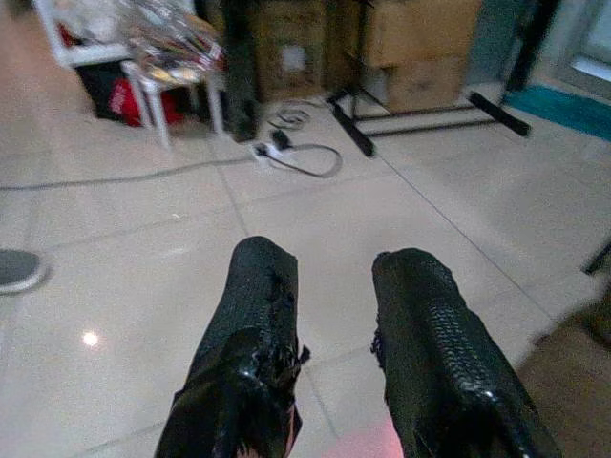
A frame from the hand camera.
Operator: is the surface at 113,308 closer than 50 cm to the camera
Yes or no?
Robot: No.
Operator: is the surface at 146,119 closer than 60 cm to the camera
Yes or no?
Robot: No.
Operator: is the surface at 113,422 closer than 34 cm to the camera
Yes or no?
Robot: No.
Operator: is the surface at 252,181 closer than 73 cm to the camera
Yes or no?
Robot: No.
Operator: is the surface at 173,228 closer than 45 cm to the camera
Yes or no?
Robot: No.
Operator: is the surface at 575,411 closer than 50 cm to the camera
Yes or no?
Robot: Yes.
